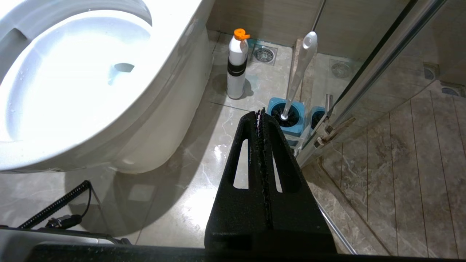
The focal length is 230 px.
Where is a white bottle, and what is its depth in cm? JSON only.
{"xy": [238, 47], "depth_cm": 65.8}
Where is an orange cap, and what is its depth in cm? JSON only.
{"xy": [240, 33], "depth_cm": 64.7}
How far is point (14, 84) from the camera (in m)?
0.454
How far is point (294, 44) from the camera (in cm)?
95.4
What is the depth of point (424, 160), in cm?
73.9
